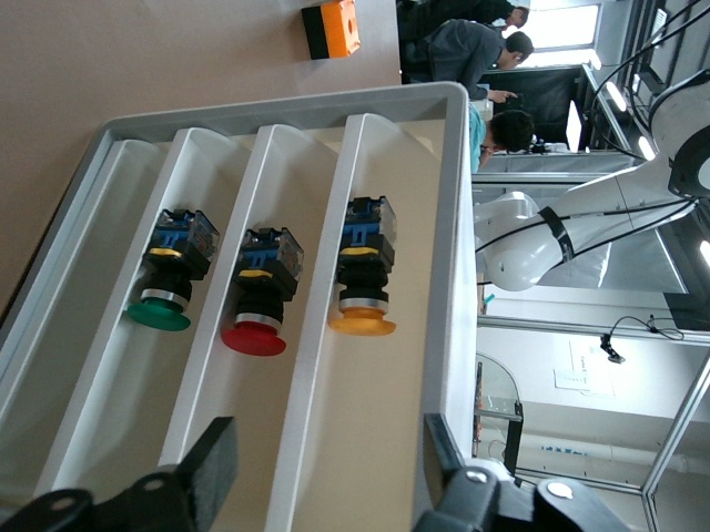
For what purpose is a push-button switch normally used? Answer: Controlling an electrical circuit
Calculate the distance from the button near (363, 275) to the point near (404, 378). A rough figure will do. Answer: About 6 cm, straight-line.
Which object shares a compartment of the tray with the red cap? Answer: A black switch body
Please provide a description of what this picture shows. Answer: The picture, turned on its side, shows a compartmented tray containing push-button switches with coloured caps, with gripper fingers in the foreground and a white robotic arm and several people in the background.
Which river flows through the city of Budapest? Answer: The Danube flows through Budapest.
I need to know which is nearer the camera, the point at (8, 324) or the point at (331, 283). Answer: The point at (331, 283) is closest.
